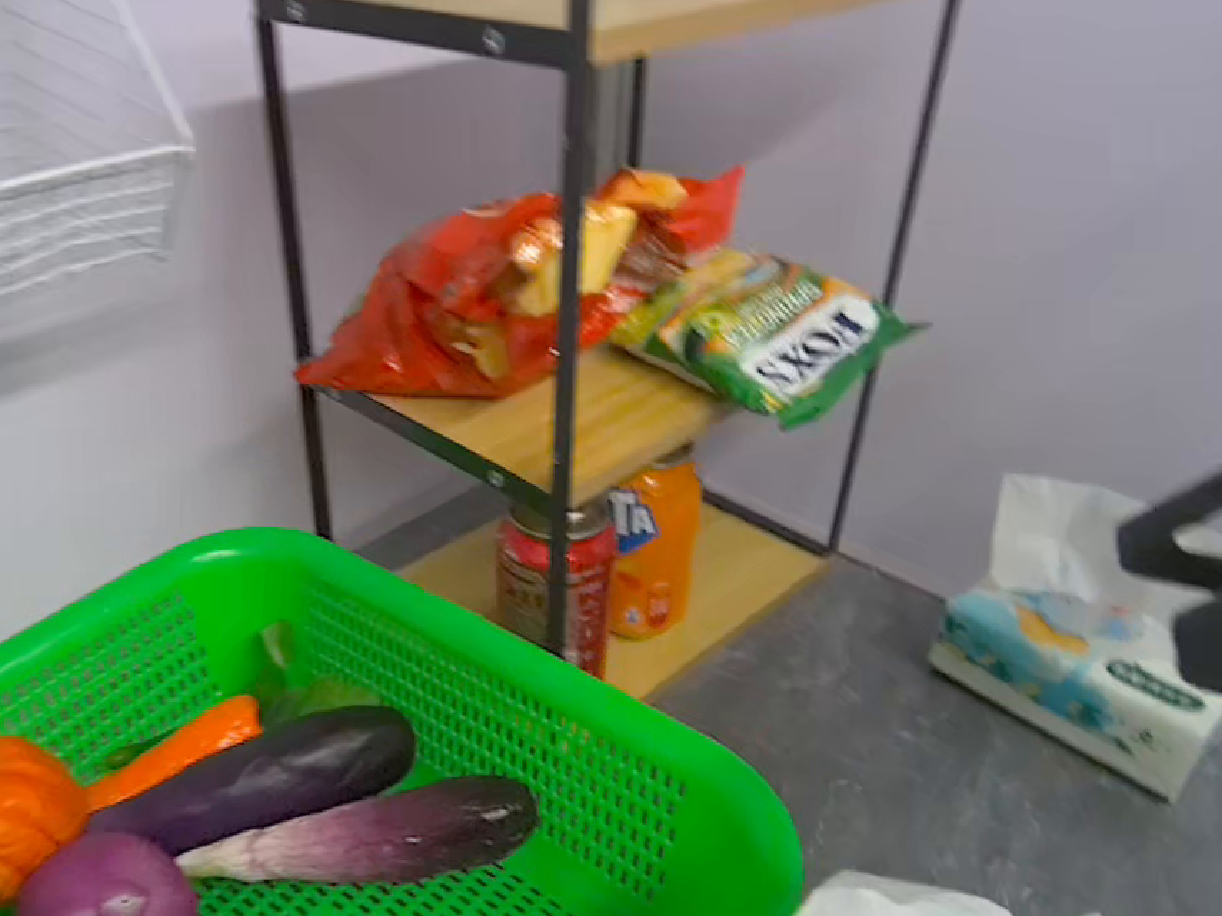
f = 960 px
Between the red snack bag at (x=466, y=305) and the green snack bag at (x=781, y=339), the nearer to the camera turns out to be the red snack bag.
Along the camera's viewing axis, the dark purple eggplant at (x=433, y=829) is 0.458 m out.
